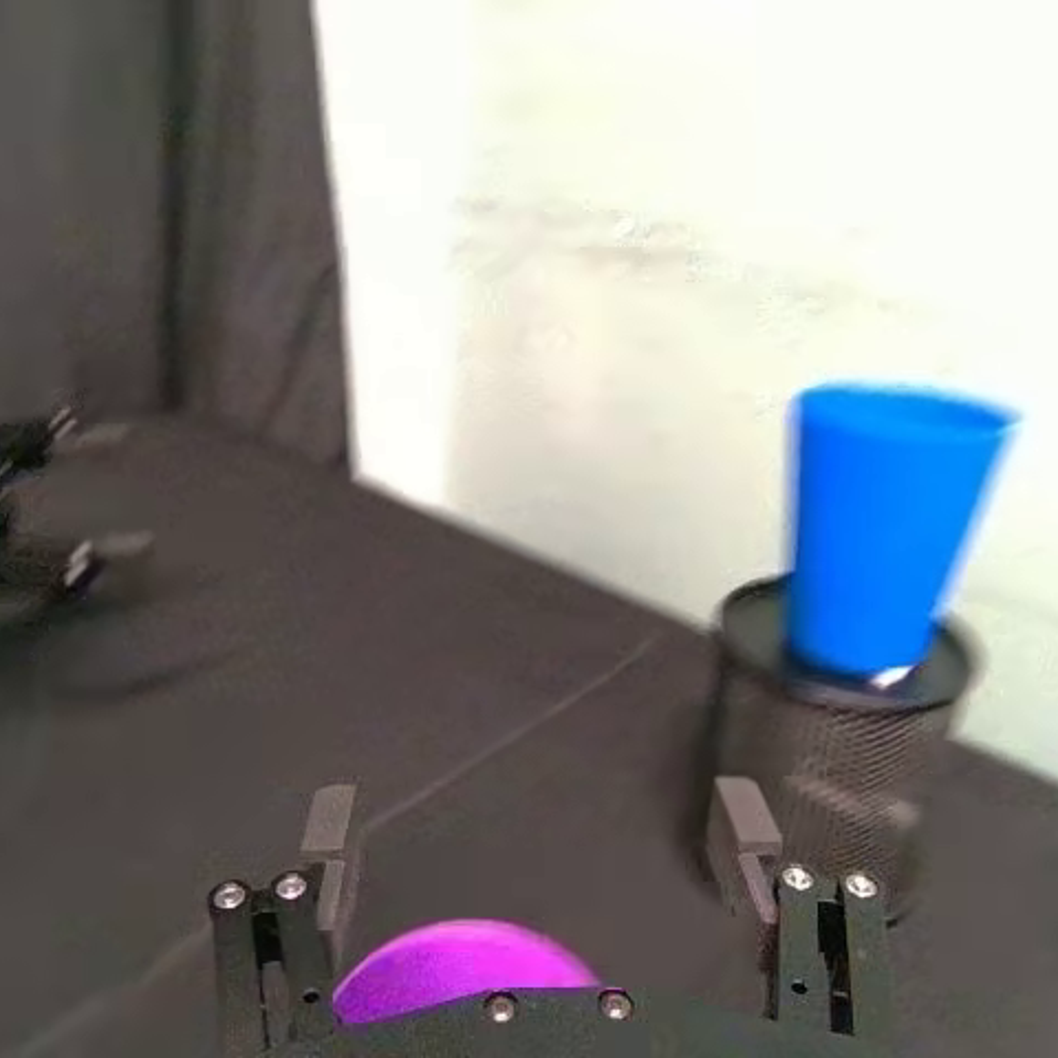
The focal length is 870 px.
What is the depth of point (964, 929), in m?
0.302
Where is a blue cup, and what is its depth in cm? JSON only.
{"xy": [898, 461], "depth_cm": 24.2}
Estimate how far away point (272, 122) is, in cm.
86.0
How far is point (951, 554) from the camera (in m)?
0.257
